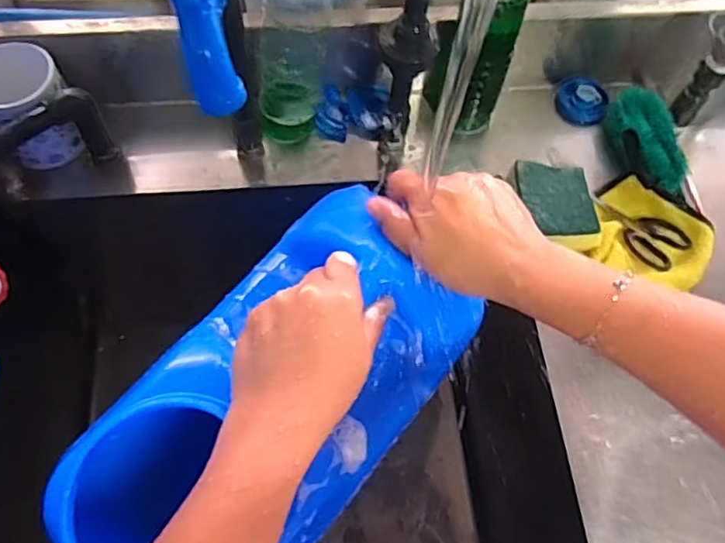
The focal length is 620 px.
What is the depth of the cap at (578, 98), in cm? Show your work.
Endpoints: (554, 101), (609, 101)
Actual span ≈ 6.1 cm
Span in the image = 609 - 554 = 55 px
Distance = focal length * actual span / span in the image = 620 * 6.1 / 55 = 68.8 cm
